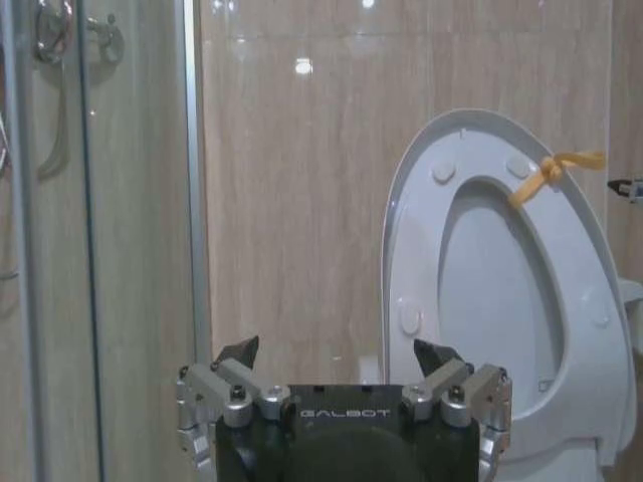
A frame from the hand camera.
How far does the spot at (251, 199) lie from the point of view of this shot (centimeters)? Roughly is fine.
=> ~83 centimeters
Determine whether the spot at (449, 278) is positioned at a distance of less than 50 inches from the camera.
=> Yes
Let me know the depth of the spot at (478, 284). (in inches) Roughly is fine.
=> ~23 inches
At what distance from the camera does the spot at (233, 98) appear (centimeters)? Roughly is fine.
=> ~82 centimeters
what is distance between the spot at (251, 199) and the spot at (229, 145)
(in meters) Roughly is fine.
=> ~0.12 meters
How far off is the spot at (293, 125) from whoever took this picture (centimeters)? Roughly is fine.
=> ~83 centimeters
